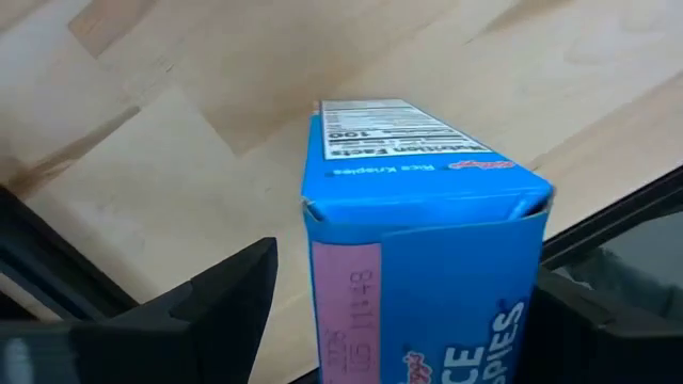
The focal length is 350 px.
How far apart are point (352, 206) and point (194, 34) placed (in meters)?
0.145

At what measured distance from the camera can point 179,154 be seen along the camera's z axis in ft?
0.570

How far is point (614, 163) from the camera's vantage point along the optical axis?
0.192 m

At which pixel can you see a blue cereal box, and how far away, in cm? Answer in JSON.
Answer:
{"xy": [421, 230], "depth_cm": 5.1}

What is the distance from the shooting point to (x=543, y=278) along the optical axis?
0.076 meters

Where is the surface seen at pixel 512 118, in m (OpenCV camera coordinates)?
(0.088, -0.039, 0.179)

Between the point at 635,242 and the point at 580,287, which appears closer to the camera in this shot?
the point at 580,287

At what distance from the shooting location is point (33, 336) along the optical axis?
35 millimetres

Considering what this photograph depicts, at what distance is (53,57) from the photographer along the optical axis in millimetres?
153

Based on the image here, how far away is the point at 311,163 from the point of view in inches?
2.60

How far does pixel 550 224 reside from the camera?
20.3cm

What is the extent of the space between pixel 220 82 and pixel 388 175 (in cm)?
13.2

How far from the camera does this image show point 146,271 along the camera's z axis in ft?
0.647

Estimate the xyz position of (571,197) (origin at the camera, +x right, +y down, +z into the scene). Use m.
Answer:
(0.131, 0.002, 0.198)

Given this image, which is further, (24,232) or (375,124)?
(24,232)

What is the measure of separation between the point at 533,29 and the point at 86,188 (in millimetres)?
236

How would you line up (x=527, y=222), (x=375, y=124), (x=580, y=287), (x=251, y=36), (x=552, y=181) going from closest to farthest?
1. (x=527, y=222)
2. (x=580, y=287)
3. (x=375, y=124)
4. (x=251, y=36)
5. (x=552, y=181)
